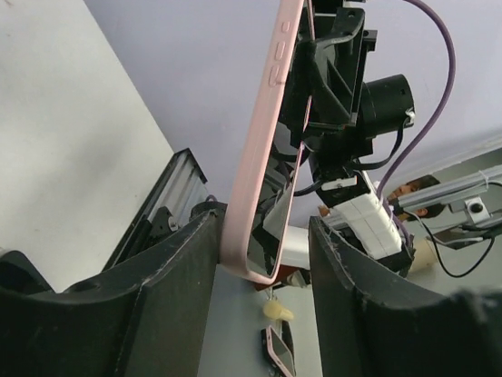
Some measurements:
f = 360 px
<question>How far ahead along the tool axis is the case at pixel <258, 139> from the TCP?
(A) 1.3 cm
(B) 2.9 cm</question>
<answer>B</answer>
